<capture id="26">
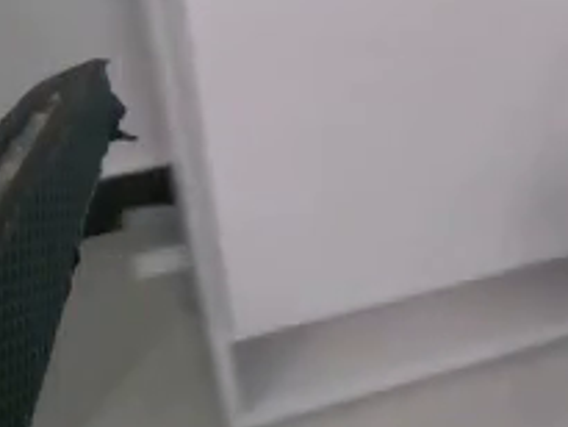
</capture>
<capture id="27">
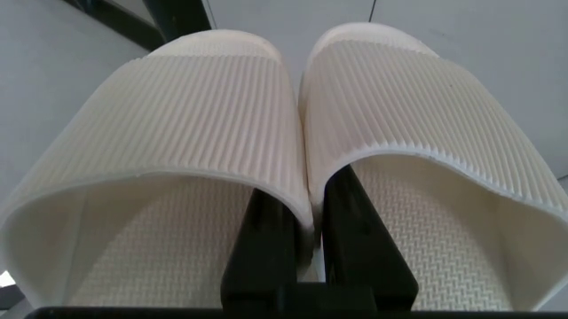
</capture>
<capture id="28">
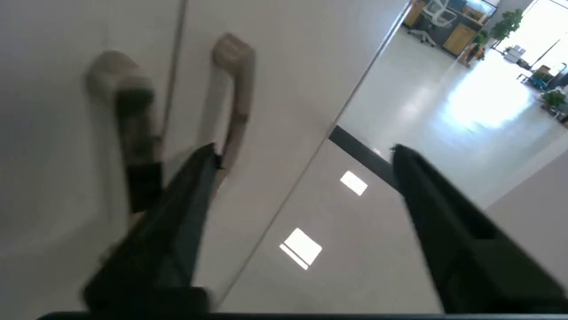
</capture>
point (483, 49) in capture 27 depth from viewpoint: 350mm
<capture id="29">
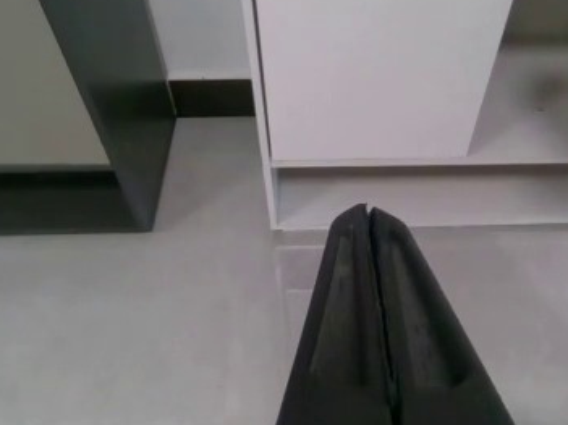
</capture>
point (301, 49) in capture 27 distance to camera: 419mm
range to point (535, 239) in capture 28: 1012mm
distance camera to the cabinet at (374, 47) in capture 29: 543mm
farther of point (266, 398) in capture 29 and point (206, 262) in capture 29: point (206, 262) in capture 29
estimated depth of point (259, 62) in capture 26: 579mm
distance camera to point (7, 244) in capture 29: 777mm
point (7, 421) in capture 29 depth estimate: 617mm
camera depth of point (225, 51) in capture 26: 566mm
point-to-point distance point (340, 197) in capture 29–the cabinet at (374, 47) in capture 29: 275mm
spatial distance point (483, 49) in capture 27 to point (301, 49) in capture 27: 230mm
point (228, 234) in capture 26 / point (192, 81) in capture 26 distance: 145mm
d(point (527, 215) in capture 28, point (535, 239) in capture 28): 95mm
